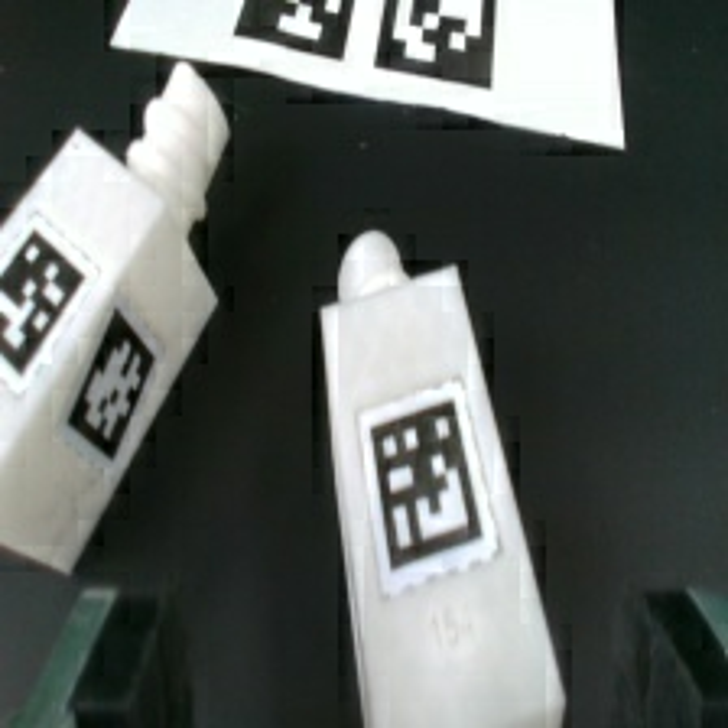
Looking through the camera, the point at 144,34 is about 219 millimeters away.
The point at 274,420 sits 155 millimeters from the camera.
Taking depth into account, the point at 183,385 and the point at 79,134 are 50 millimeters apart.
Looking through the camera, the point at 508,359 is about 161 millimeters away.
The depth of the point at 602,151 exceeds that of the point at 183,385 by 32 millimeters.
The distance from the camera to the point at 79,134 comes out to 149 millimeters.
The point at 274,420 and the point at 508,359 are 73 millimeters apart.
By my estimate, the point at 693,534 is 141 millimeters from the camera.
